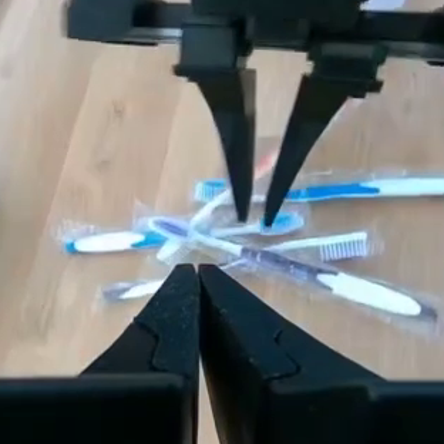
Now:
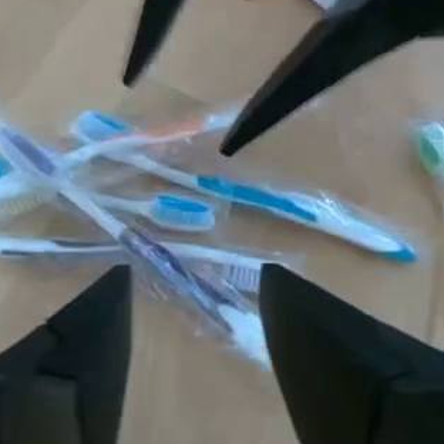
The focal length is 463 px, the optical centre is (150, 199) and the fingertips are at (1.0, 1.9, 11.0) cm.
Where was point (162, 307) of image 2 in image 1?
[280, 288]
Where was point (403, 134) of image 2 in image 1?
out of view
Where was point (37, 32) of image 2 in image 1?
[156, 141]
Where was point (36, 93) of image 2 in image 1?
[167, 183]
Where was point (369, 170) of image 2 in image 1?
[424, 130]
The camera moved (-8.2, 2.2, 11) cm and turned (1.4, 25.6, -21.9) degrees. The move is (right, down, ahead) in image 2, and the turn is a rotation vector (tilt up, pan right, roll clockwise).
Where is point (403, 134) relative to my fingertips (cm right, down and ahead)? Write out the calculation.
Match in image 1: out of view, so can't triangulate
Estimated depth: about 27.0 cm
Right of the camera = (x - centre x) * depth / focal length = (403 - 150) * 27.0 / 463 = 14.8 cm
Down from the camera = (y - centre y) * depth / focal length = (134 - 199) * 27.0 / 463 = -3.8 cm
Offset = (right, down, depth) - fingertips = (14.8, -3.8, 27.0) - (1.0, 1.9, 11.0) = (13.8, -5.7, 16.0) cm
Between the fingers? no
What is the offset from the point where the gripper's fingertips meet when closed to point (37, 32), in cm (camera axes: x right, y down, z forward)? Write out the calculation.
Match in image 1: (156, 141)
Lens distortion: small
With the camera's turn undone = (156, 141) rotated by (-1.4, -25.6, 21.9) degrees = (-36, 113)
Shift in y = 113 - 32 = 81 px
Pixels from centre = 113 - 199 = -86 px
Depth = (focal length * move down - pixels from centre * move ahead) / shift = (463 * 2.2 - (-86) * 11) / 81 = (1018.6 - (-946)) / 81 = 1964.6 / 81 = 24.3 cm
Right of the camera: about -6.0 cm
Down from the camera: about -8.9 cm
Offset = (right, down, depth) - fingertips = (-6.0, -8.9, 24.3) - (1.0, 1.9, 11.0) = (-7.0, -10.8, 13.3) cm
Between the fingers? no
